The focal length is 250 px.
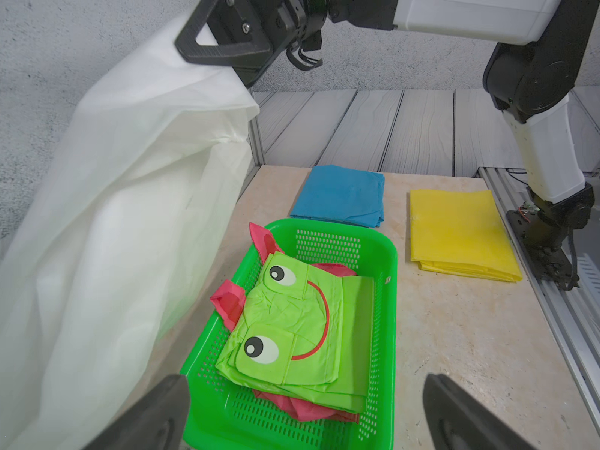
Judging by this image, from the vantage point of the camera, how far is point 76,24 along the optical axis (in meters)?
0.356

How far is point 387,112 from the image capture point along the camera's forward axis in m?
0.756

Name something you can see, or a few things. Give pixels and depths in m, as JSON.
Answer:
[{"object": "bright green perforated plastic basket", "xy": [385, 249], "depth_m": 0.440}]

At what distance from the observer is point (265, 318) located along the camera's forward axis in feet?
1.255

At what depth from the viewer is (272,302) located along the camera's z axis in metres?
0.402

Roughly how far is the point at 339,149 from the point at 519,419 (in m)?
0.712

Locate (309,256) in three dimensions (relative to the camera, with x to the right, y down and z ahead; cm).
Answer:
(2.2, 6.5, 53.5)

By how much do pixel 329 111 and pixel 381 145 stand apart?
19.1 cm

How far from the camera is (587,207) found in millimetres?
440

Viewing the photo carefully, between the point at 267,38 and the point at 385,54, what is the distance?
608mm

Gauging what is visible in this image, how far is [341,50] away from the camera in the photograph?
27.76 inches

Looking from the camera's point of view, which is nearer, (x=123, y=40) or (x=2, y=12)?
(x=2, y=12)

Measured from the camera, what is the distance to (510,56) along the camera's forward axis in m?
0.318

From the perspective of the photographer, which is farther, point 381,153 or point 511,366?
point 381,153

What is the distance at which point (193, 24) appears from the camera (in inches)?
7.41

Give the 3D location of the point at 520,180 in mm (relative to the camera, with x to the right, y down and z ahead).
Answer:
(596, -110, 691)

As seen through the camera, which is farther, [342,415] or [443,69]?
[443,69]
